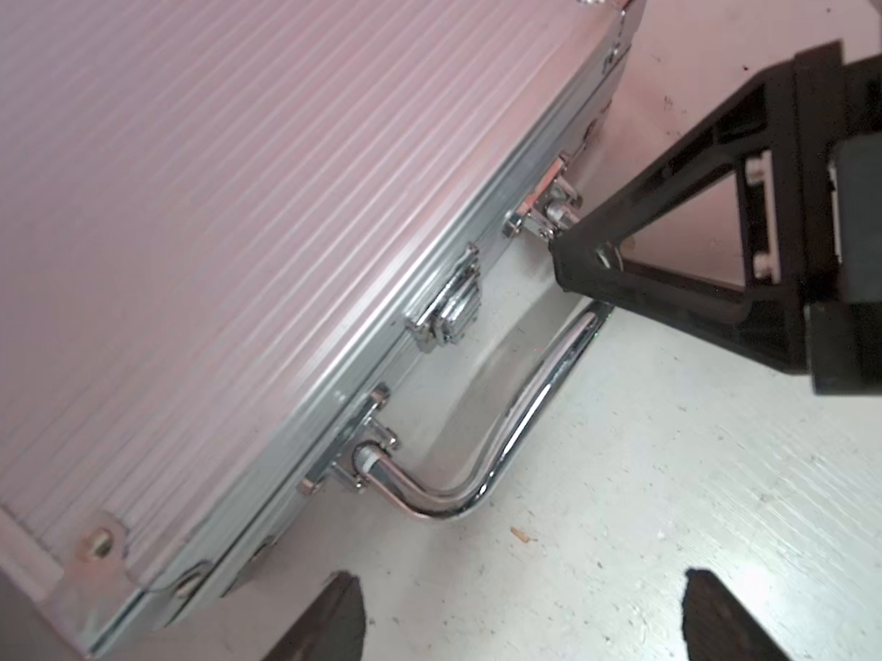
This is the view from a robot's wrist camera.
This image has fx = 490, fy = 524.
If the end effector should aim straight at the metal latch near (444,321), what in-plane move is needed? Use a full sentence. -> The gripper is lined up with the metal latch near (444,321) once it moves 2.0 centimetres to the left and 2.8 centimetres up.
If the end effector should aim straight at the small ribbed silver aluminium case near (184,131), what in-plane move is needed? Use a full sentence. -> The gripper is lined up with the small ribbed silver aluminium case near (184,131) once it moves 8.3 centimetres to the left and 7.5 centimetres up.
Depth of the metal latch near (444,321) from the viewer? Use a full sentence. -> The estimated depth of the metal latch near (444,321) from the camera is 13.8 centimetres.
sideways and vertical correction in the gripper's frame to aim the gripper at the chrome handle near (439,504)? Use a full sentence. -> In the gripper's own frame, pointing the fingers straight at the chrome handle near (439,504) calls for a shift of 2.4 centimetres to the left and 2.8 centimetres down.
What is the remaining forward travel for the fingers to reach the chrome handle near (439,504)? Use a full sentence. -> Only counting the approach direction, the chrome handle near (439,504) is forward of the fingertip plane by 5.2 centimetres.
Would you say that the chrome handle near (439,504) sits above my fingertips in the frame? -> Yes.
